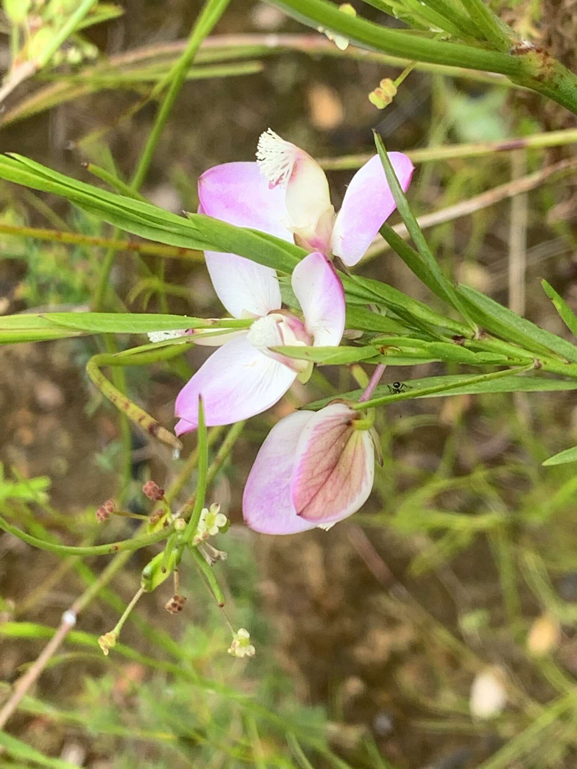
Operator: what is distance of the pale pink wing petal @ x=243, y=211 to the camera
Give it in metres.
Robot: Approximately 0.102 m
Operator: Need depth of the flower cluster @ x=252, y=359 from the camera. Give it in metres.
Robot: Approximately 0.098 m
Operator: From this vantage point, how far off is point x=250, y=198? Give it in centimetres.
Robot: Approximately 10.2 cm
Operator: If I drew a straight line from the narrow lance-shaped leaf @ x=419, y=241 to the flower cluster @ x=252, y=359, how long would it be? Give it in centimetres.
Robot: Approximately 2.2 cm
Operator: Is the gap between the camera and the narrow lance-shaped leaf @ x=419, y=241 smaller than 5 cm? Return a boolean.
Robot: False
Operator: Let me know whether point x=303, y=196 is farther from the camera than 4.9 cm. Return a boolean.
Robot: True
